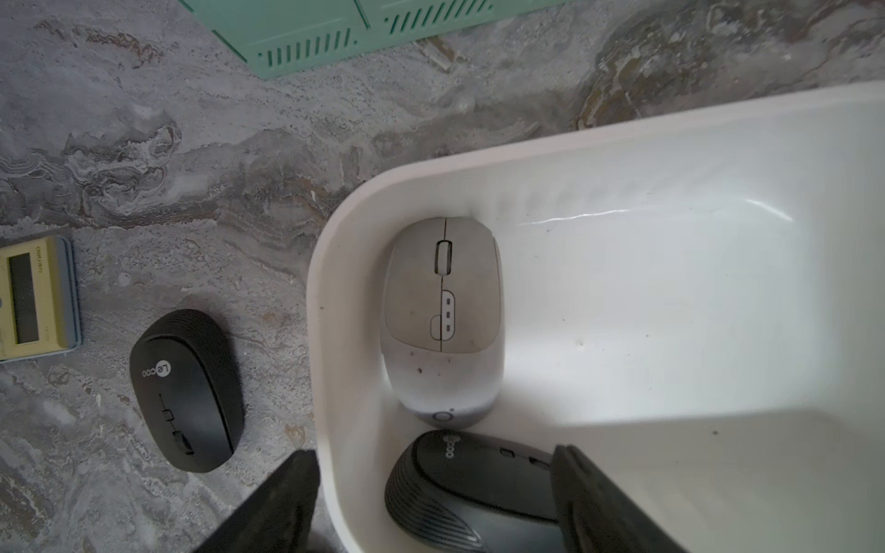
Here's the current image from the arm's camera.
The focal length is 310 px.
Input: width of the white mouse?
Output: About 5.9 centimeters
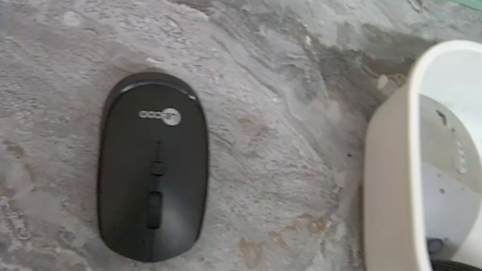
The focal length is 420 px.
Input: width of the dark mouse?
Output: About 5.4 centimeters
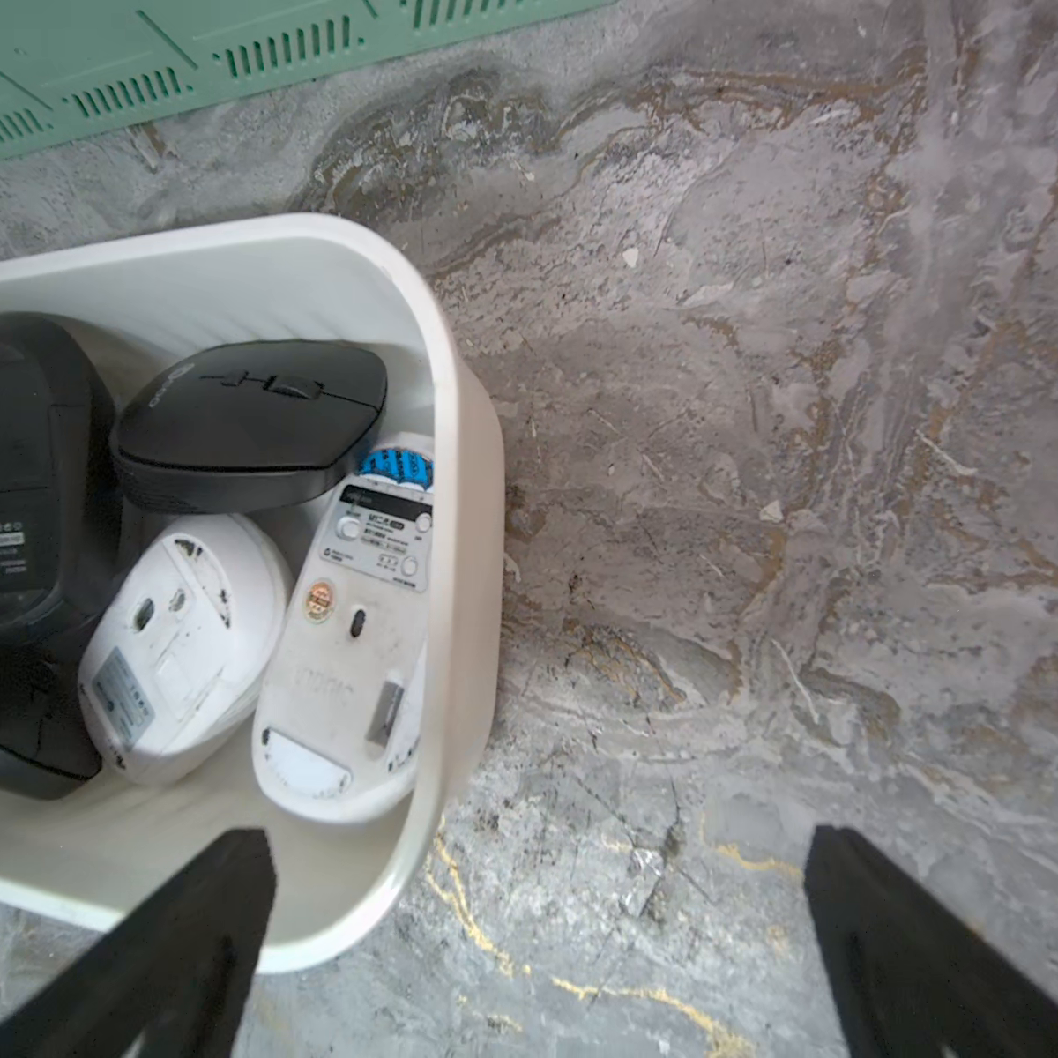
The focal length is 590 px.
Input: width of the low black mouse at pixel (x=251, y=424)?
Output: About 5.1 centimeters
